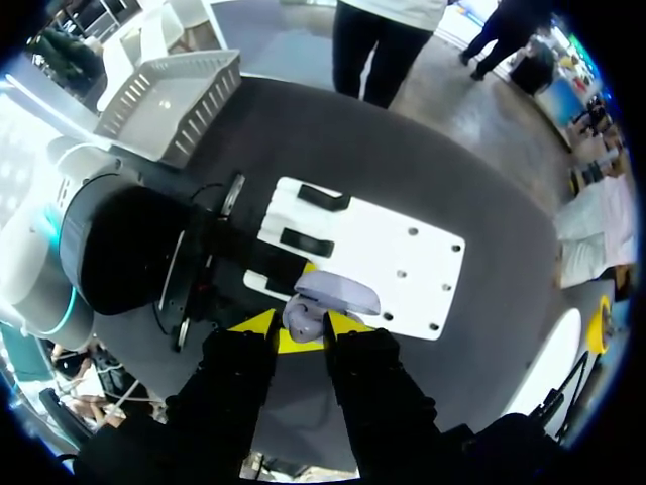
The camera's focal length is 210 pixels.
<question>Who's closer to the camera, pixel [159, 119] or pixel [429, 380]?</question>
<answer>Looks like pixel [429, 380].</answer>
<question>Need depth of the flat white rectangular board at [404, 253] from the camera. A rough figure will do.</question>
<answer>269mm from the camera.</answer>
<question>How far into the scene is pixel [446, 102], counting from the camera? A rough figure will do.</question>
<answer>Close to 1078mm.</answer>
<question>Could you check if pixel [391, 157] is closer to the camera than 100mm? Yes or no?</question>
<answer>no</answer>
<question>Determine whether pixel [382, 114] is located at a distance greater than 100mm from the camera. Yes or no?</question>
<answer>yes</answer>
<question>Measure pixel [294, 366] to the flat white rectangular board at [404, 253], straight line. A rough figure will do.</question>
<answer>Somewhere around 218mm.</answer>
